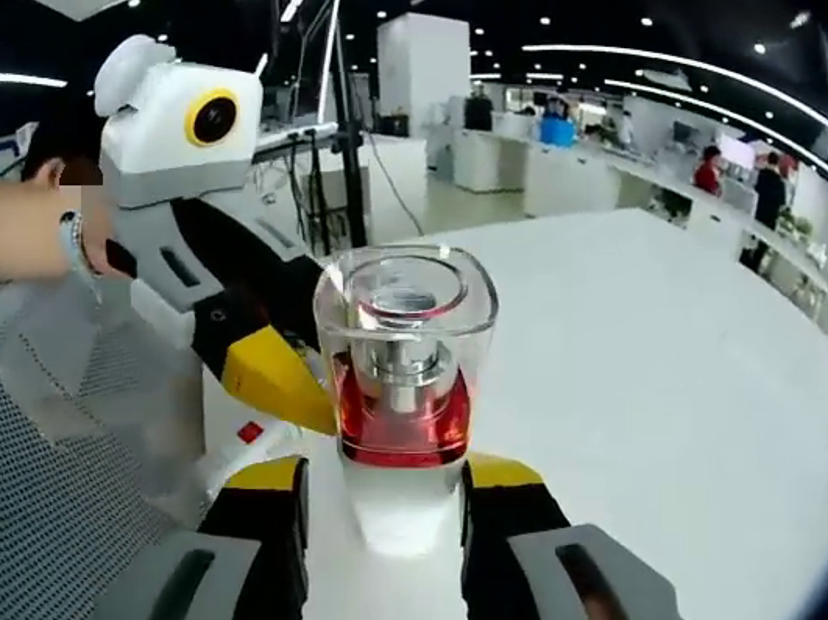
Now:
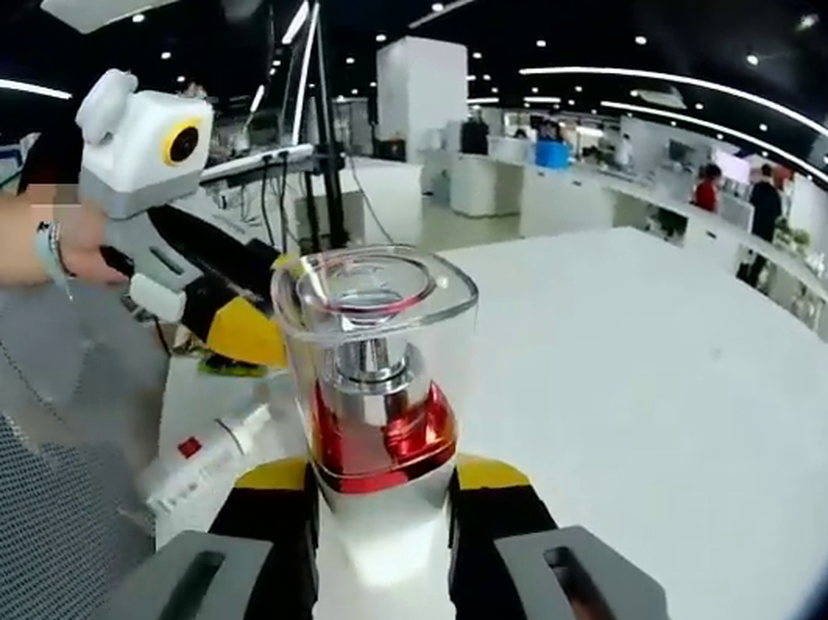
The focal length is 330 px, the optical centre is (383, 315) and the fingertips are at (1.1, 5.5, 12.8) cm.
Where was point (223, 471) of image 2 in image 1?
[281, 453]
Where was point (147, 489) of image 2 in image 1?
[204, 478]
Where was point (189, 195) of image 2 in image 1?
[231, 191]
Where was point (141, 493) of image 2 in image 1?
[199, 482]
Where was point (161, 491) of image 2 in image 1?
[219, 478]
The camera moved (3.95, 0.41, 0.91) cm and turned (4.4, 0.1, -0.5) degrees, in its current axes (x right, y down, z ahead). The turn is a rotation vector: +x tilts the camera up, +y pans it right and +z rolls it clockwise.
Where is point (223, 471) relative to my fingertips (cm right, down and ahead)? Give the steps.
Same point in image 1: (281, 453)
Lens distortion: too large to triangulate
Depth by eye: about 19.7 cm
Right of the camera: about -11.4 cm
Down from the camera: about 11.2 cm
From the fingertips = (right, down, depth) - fingertips = (-11.4, 11.2, 19.7) - (1.1, 5.5, 12.8) = (-12.5, 5.7, 6.9) cm
Between the fingers? no
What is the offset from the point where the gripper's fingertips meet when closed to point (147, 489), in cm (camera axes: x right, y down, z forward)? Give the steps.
Same point in image 1: (204, 478)
Lens distortion: too large to triangulate
Depth by eye: about 14.8 cm
Right of the camera: about -15.1 cm
Down from the camera: about 11.2 cm
From the fingertips = (right, down, depth) - fingertips = (-15.1, 11.2, 14.8) - (1.1, 5.5, 12.8) = (-16.2, 5.7, 2.0) cm
Between the fingers? no
